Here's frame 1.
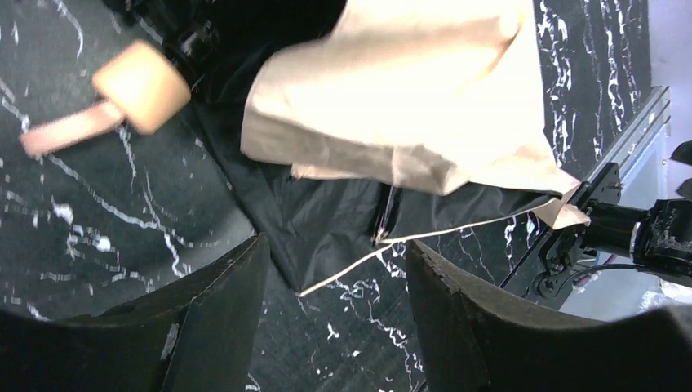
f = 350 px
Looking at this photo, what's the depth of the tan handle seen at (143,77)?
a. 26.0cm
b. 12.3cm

b

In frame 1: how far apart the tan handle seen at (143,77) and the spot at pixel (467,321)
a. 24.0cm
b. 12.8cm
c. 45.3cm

b

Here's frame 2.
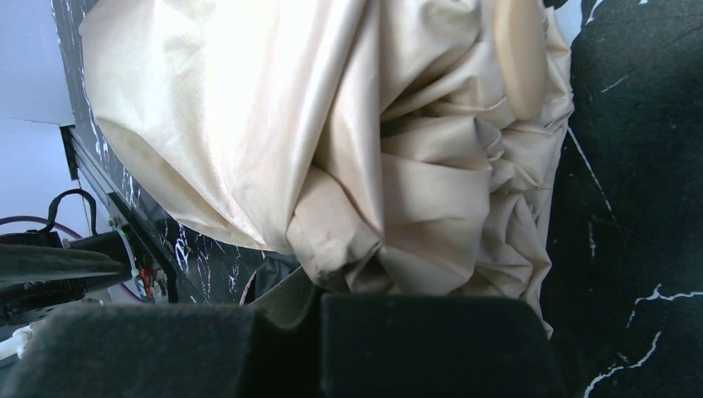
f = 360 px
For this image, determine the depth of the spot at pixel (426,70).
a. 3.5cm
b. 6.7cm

b

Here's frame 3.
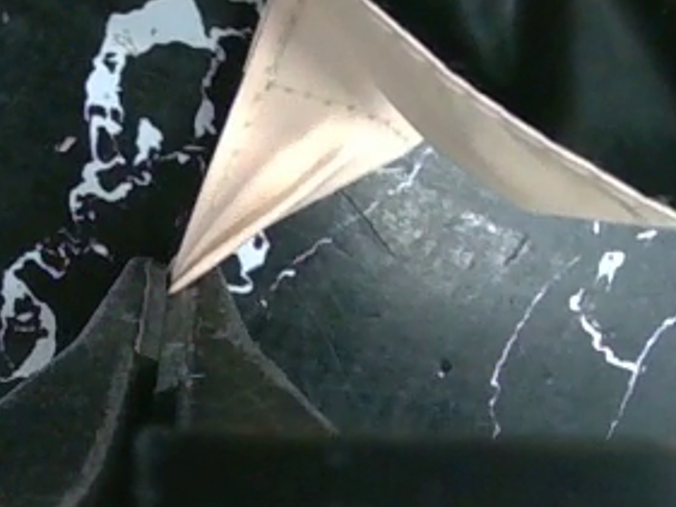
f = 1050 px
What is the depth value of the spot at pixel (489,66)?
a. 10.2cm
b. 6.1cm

a

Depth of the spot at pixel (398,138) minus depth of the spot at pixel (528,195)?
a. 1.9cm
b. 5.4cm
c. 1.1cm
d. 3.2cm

d

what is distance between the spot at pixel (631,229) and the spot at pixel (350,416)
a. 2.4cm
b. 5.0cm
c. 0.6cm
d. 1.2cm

b

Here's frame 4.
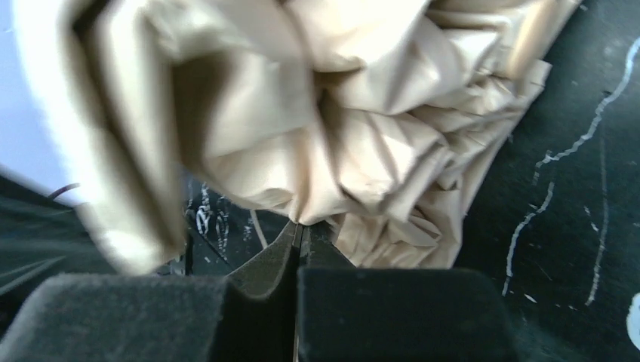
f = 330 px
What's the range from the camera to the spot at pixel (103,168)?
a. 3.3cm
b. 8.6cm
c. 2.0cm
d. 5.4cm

b

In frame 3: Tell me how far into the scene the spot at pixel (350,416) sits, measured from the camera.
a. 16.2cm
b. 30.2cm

a

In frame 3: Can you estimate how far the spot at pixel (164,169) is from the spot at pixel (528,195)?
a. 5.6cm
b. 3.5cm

a

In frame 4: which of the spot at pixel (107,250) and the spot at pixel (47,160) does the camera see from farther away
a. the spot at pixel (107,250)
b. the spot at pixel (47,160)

b

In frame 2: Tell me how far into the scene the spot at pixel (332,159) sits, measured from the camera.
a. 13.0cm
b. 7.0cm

b

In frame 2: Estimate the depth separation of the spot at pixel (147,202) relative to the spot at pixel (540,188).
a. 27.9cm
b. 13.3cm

a

